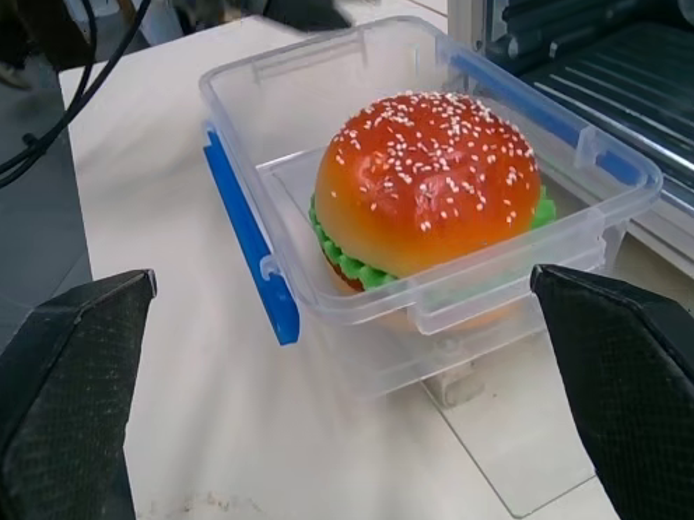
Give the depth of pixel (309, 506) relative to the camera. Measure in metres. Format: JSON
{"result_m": 0.221}
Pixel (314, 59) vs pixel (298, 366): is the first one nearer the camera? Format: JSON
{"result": false}
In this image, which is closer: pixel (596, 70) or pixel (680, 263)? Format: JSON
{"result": "pixel (680, 263)"}
